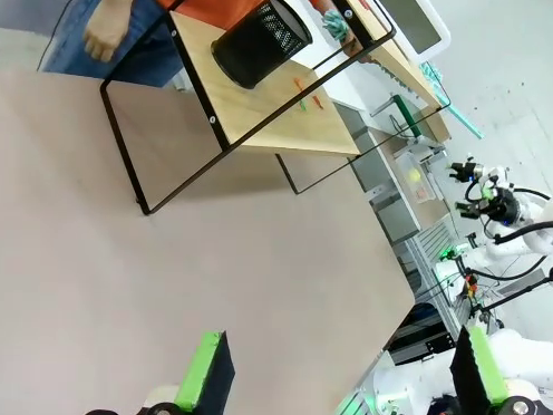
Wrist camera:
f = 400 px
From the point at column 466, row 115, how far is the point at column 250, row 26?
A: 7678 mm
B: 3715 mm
B
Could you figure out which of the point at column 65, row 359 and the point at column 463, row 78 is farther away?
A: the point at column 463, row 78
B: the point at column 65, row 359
A
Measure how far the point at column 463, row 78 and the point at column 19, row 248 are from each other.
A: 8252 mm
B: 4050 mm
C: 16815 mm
B
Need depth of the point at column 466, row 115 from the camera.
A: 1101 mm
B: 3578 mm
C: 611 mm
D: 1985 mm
B
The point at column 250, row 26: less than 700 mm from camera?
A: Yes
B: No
A
